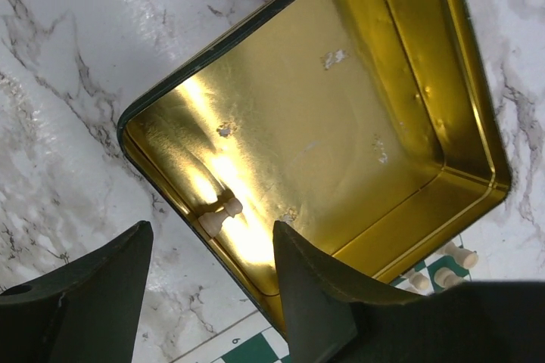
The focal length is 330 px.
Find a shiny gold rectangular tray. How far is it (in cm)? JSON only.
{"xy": [323, 119], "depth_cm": 20.9}
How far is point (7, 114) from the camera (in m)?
0.17
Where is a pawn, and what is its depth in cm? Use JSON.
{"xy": [211, 219], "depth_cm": 20.1}
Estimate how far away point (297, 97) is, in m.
0.20
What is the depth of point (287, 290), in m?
0.11
